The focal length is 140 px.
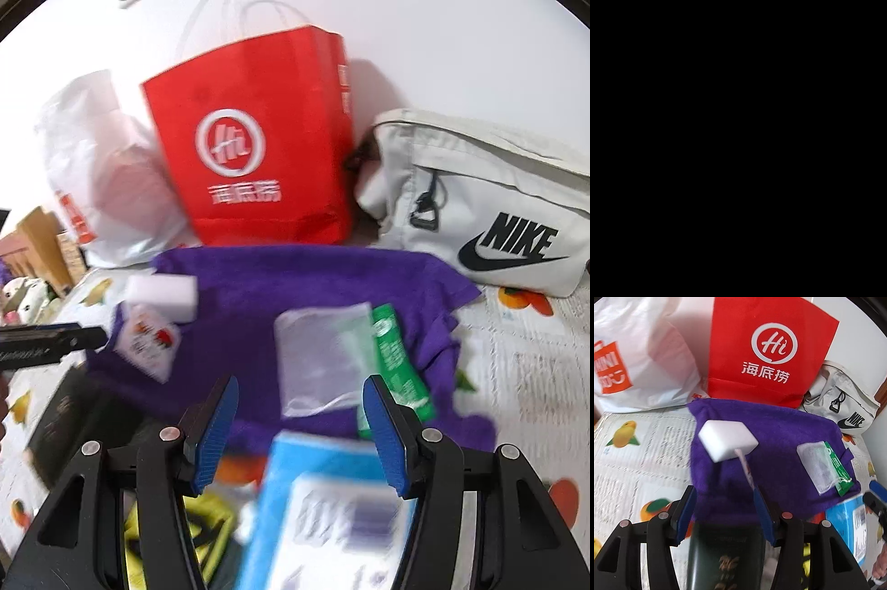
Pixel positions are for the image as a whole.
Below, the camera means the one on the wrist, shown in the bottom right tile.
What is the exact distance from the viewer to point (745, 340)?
193mm

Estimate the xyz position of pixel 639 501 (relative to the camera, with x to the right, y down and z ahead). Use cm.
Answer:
(-14.6, 8.3, 14.9)

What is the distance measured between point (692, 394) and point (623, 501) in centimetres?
24.2

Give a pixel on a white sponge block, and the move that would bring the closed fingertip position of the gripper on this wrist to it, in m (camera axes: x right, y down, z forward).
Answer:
[727, 438], offset (-0.002, -0.050, 0.050)

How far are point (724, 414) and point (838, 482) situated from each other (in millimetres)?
279

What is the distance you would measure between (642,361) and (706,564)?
254mm

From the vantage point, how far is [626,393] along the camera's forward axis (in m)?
0.16

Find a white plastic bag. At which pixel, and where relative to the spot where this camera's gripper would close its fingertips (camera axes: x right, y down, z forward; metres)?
(637, 355), offset (-0.117, -0.168, -0.008)

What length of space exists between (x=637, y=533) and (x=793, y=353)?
0.32 meters

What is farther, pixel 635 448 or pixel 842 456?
pixel 842 456

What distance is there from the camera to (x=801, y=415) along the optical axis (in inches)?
11.52

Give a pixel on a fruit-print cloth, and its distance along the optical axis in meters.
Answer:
(626, 455), 0.180 meters

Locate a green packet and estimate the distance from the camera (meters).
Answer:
(840, 468), 0.255 meters

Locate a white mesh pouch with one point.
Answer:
[816,466]

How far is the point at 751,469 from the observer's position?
8.66 inches

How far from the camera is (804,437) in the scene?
293mm

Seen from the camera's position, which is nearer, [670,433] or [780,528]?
[780,528]

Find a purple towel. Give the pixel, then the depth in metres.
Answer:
[772,441], 0.265 metres

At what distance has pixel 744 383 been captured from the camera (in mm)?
270

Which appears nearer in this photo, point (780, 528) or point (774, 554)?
point (780, 528)

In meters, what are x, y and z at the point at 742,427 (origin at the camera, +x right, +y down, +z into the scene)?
(0.003, -0.026, 0.219)

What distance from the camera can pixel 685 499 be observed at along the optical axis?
89mm

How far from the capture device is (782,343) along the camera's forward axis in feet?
0.63
